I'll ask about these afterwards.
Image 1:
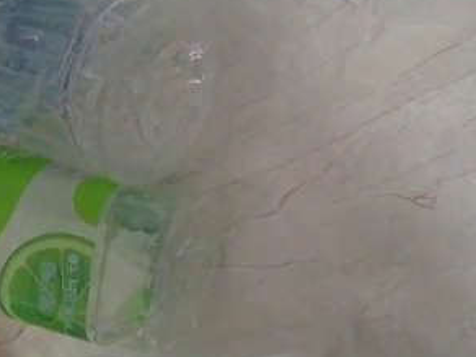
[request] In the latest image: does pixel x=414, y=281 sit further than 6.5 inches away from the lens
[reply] Yes
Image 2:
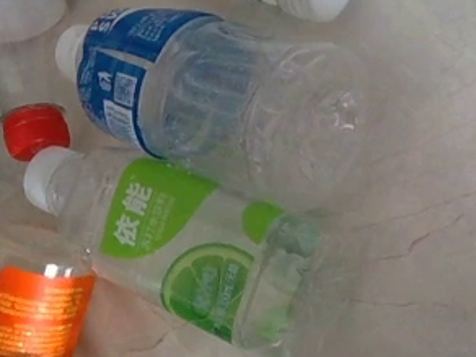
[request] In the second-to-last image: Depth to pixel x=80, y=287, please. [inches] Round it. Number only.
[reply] 8
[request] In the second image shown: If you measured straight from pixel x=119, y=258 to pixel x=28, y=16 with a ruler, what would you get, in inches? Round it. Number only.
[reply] 6
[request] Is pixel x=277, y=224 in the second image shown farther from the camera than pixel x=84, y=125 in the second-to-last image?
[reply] Yes
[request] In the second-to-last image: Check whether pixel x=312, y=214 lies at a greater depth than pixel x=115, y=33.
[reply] Yes
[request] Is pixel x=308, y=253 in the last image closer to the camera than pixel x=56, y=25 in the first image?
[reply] No
